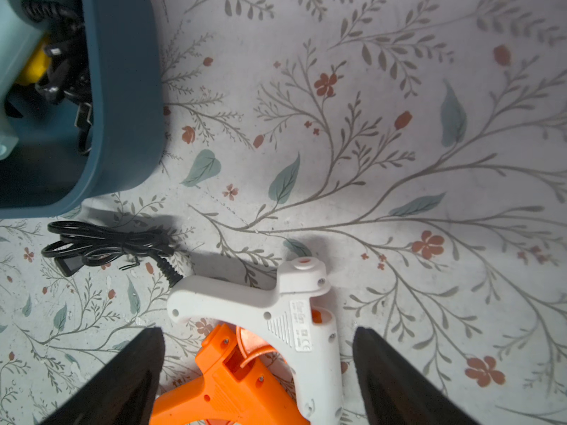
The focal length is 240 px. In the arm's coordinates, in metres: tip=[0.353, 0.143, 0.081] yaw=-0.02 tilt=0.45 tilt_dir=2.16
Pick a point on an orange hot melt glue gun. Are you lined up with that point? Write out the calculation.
Orange hot melt glue gun: at (237, 393)
Spot straight below the gripper: (281, 289)
Offset right in the image ≈ -0.030 m
Offset up in the image ≈ -0.072 m
Image right, in the arm's axes = (cos(yaw), sin(yaw)) = (cos(-0.02), sin(-0.02)) = (1.000, -0.020)
Image up, in the arm's axes = (-sin(yaw), cos(yaw)) = (0.020, 1.000)
Move = offset right · image right + offset up · image up = -0.030 · (1.000, -0.020) + (-0.072) · (0.020, 1.000) = (-0.031, -0.071) m
Target = tip + move = (0.353, 0.143) + (-0.031, -0.071) = (0.322, 0.072) m
Distance to move = √((-0.031)² + (-0.071)²) = 0.077 m
Lined up (within 0.02 m)? 0.077 ≥ 0.02, so no
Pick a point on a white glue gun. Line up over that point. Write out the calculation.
White glue gun: at (297, 326)
Spot straight below the gripper: (281, 289)
Offset right in the image ≈ 0.009 m
Offset up in the image ≈ -0.021 m
Image right, in the arm's axes = (cos(yaw), sin(yaw)) = (cos(-0.02), sin(-0.02)) = (1.000, -0.020)
Image up, in the arm's axes = (-sin(yaw), cos(yaw)) = (0.020, 1.000)
Move = offset right · image right + offset up · image up = 0.009 · (1.000, -0.020) + (-0.021) · (0.020, 1.000) = (0.009, -0.021) m
Target = tip + move = (0.353, 0.143) + (0.009, -0.021) = (0.362, 0.122) m
Distance to move = √(0.009² + (-0.021)²) = 0.023 m
Lined up before the move (within 0.02 m)? 0.023 ≥ 0.02, so no
